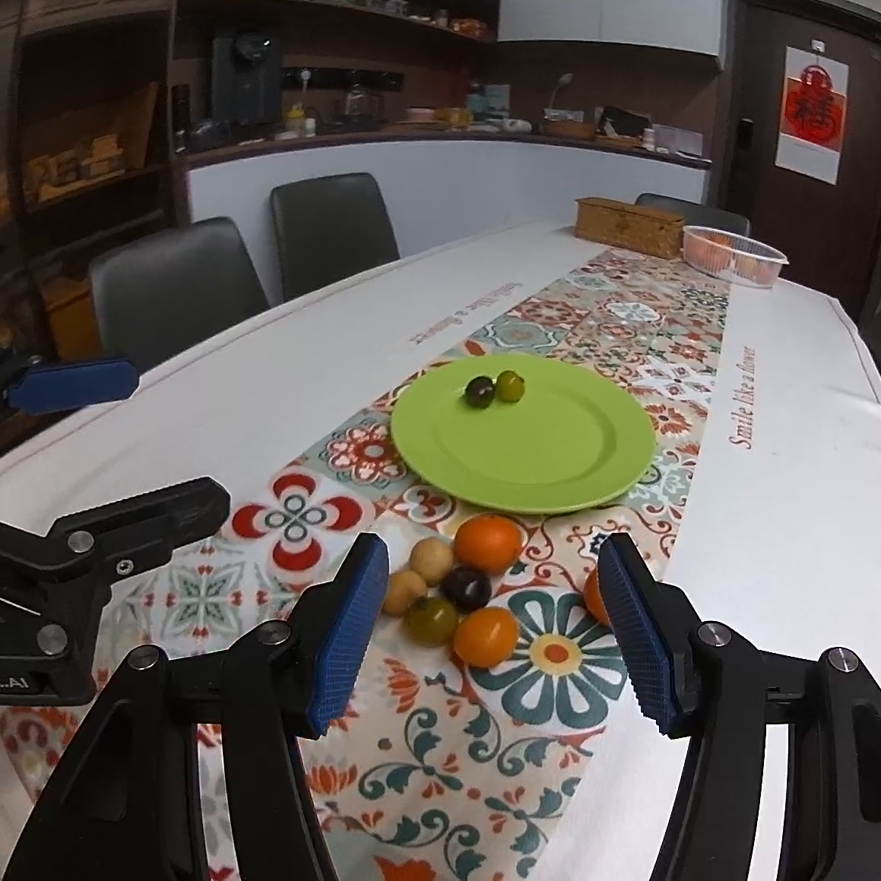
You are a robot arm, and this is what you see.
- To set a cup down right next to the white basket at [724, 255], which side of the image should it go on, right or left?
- Right.
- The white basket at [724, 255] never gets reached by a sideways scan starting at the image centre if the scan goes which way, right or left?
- Left.
